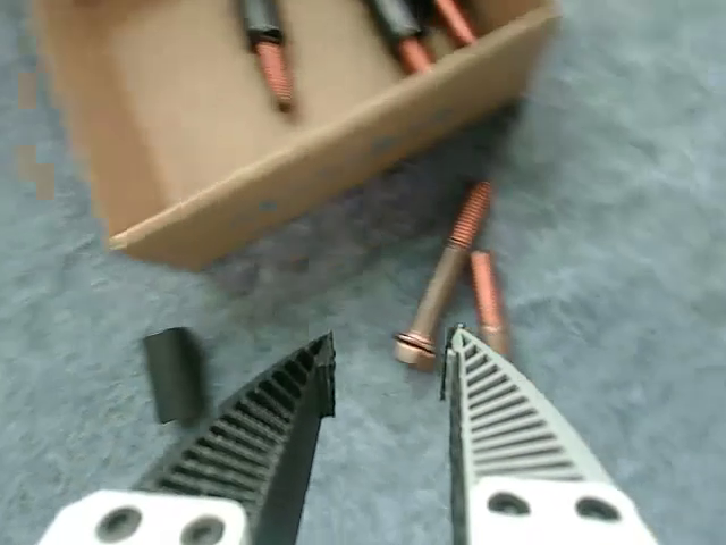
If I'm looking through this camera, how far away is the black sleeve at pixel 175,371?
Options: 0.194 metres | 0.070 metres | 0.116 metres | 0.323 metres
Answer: 0.194 metres
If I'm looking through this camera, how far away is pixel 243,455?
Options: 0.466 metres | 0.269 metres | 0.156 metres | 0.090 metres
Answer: 0.090 metres
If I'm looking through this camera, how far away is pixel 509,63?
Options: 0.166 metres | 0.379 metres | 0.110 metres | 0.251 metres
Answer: 0.166 metres
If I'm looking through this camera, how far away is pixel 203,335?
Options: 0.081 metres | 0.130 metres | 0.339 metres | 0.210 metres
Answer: 0.210 metres
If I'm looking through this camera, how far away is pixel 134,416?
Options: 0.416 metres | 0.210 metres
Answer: 0.210 metres
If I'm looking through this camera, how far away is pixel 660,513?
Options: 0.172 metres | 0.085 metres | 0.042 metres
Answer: 0.172 metres
